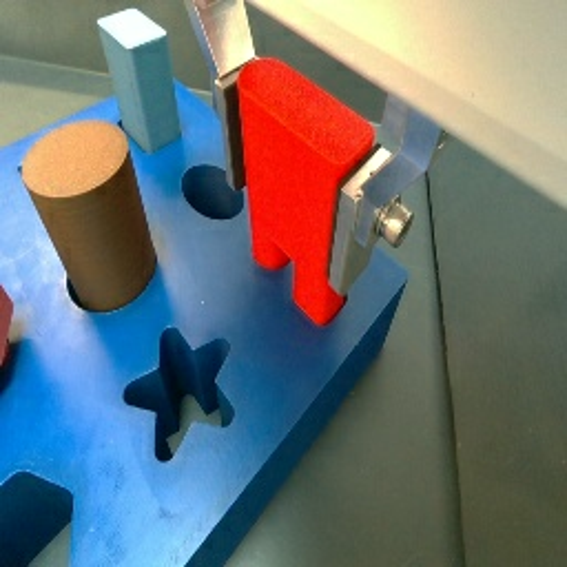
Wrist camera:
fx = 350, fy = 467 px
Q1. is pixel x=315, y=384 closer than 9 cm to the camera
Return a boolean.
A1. false

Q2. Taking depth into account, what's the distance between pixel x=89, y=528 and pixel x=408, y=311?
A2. Looks like 19.4 cm.

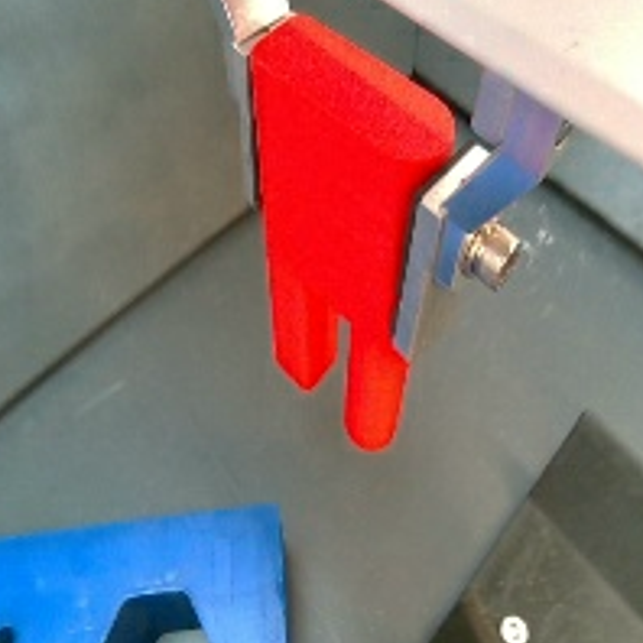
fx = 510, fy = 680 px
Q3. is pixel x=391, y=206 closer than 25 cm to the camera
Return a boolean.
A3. true

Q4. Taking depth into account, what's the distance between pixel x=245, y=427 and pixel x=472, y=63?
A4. Looks like 24.9 cm.

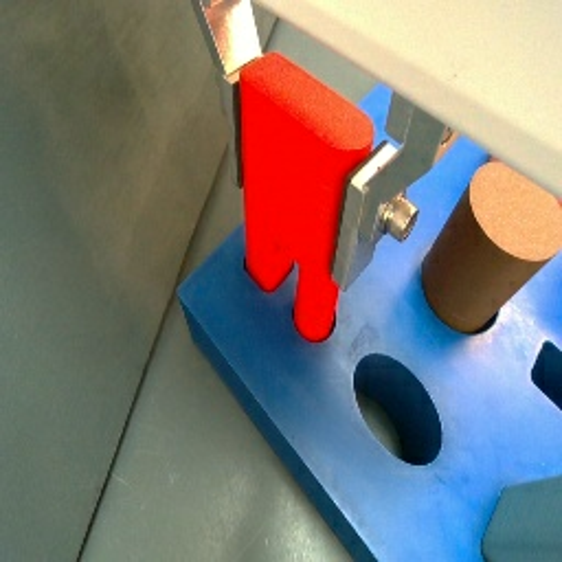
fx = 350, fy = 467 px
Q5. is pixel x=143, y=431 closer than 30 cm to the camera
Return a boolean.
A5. true

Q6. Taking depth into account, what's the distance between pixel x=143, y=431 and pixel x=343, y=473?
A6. Looks like 11.7 cm.

